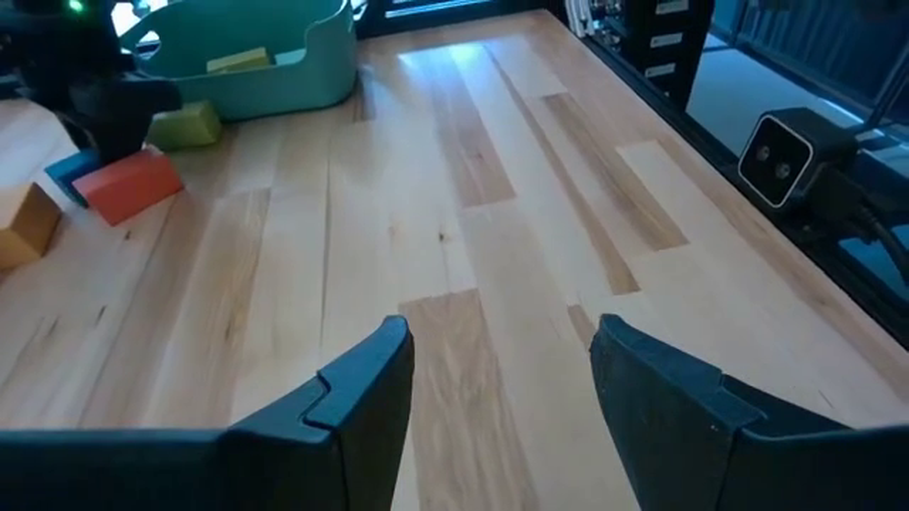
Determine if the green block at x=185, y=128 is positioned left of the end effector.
Yes
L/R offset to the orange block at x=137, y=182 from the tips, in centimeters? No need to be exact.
Left by 26cm
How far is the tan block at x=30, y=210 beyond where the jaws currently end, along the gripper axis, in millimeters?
225mm
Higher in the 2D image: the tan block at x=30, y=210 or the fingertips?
The tan block at x=30, y=210
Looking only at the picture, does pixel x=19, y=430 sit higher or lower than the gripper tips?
Lower
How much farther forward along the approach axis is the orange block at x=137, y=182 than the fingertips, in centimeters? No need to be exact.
25cm
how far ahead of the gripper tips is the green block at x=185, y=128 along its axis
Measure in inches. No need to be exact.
13in
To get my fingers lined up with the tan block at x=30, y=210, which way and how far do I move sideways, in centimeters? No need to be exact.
Left by 32cm
